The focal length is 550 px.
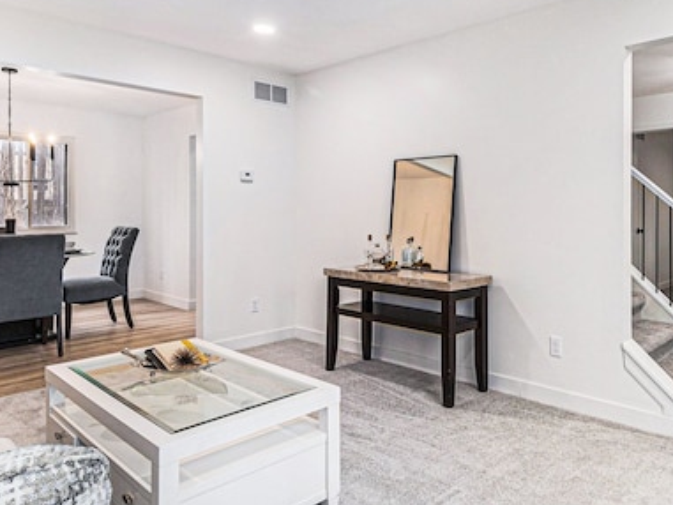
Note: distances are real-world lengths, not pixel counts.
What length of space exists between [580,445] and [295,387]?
1493mm

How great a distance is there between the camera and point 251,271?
5.03 m

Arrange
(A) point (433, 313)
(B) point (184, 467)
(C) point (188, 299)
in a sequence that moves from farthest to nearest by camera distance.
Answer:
(C) point (188, 299), (A) point (433, 313), (B) point (184, 467)

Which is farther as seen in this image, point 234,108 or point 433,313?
point 234,108

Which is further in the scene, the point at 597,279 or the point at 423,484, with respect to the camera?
the point at 597,279

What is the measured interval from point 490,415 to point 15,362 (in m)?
3.73

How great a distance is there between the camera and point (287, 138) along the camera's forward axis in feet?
17.0

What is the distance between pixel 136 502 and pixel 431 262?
2.51m

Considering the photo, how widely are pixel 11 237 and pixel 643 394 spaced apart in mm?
4552

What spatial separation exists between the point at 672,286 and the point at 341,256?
436 centimetres

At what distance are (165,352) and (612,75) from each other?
276cm

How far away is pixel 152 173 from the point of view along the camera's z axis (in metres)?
7.84

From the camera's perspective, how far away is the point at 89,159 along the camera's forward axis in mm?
7598

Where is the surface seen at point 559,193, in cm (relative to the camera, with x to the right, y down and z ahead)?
(136, -36, 316)

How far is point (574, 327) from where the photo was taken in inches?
123

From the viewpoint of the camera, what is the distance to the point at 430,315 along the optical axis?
375 centimetres

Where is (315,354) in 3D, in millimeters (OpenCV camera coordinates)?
(-147, 835, 4647)

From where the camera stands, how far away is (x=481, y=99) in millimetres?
3591

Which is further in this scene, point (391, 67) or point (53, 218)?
point (53, 218)

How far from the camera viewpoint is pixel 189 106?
6.96m

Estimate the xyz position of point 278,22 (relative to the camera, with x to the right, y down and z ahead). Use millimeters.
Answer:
(-374, -1564, 3788)

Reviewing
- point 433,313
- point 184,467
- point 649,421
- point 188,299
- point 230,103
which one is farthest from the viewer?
point 188,299

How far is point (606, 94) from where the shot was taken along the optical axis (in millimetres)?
2910
